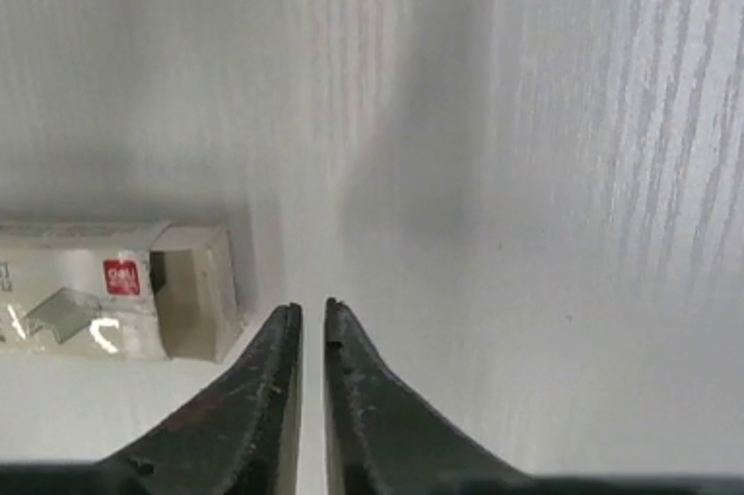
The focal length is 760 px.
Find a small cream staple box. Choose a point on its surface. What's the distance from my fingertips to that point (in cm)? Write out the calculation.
Where the fingertips would meet: pixel (312, 319), depth ≈ 14.9 cm
Small cream staple box: pixel (80, 288), depth ≈ 17.5 cm
Forward = object depth - fingertip depth = 17.5 - 14.9 = 2.6 cm
Right of the fingertips ≈ -5.4 cm
Down from the fingertips ≈ -0.4 cm
Distance = sqrt(forward^2 + right^2 + down^2) = sqrt(2.6^2 + (-5.4)^2 + (-0.4)^2) = 6.0 cm
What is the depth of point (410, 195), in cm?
16.5
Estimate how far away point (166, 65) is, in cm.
16.6
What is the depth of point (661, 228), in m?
0.156
